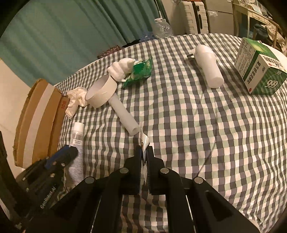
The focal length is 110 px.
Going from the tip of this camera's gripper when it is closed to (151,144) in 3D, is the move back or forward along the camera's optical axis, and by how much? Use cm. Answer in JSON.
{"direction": "forward", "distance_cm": 3.3}

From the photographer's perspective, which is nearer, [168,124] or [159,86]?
[168,124]

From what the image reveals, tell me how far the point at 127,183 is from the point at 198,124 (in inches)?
4.89

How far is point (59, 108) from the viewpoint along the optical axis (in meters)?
0.275

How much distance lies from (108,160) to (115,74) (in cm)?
17.3

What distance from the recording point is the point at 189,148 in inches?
5.40

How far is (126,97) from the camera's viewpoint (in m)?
0.217

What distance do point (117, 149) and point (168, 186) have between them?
0.130m

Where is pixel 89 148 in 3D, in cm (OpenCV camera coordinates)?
(-11.1, 5.8, 20.1)

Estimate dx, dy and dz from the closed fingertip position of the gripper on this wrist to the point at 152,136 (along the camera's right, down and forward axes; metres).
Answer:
(0.012, -0.010, 0.036)

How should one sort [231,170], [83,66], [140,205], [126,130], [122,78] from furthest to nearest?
[83,66], [122,78], [126,130], [140,205], [231,170]

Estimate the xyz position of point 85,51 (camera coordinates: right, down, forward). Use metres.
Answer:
(-0.652, -0.750, 0.929)

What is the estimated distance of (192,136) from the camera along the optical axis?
14.2cm

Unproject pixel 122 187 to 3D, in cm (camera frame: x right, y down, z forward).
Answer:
(-1.4, 4.6, 6.4)

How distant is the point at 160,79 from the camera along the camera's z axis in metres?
0.204

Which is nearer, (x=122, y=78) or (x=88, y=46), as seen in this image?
(x=122, y=78)

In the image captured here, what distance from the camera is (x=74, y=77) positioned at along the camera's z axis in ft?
1.189

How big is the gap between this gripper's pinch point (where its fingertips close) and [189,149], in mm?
61

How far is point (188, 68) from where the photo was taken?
191mm

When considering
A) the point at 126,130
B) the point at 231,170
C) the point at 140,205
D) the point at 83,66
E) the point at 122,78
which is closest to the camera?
the point at 231,170

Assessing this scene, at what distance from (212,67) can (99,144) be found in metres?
0.245

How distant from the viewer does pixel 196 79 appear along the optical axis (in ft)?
0.575

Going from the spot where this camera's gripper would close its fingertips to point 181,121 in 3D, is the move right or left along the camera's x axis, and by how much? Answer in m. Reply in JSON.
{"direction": "right", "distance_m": 0.054}

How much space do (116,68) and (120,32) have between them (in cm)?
182.3

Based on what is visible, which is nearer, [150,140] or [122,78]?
[150,140]

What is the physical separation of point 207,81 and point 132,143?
6.32 inches

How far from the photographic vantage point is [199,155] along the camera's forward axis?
0.418 ft
